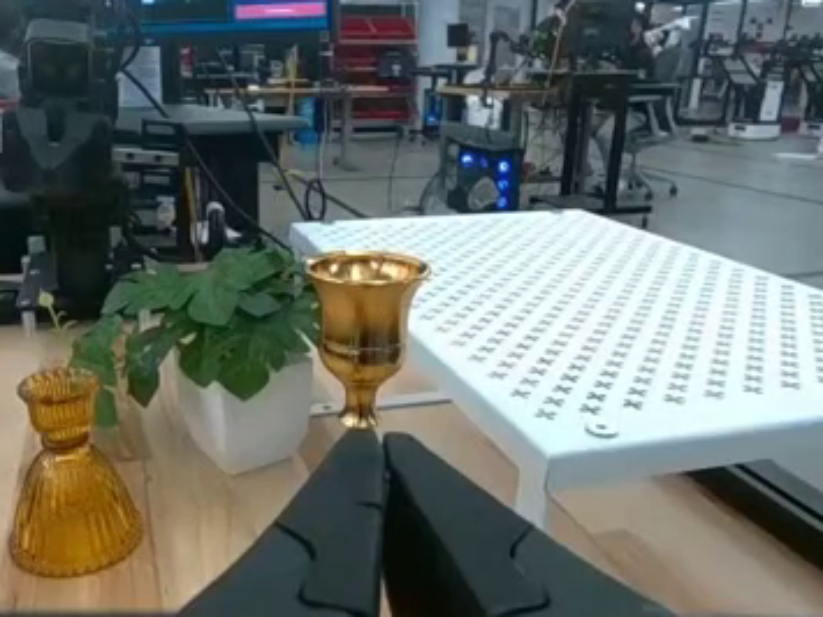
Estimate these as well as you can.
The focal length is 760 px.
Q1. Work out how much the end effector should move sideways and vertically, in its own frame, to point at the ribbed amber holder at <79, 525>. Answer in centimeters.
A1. left: 12.7 and down: 16.8

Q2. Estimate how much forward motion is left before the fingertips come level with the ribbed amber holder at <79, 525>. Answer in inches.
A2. 8.9

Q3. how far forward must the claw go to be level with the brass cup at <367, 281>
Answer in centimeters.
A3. 7.9

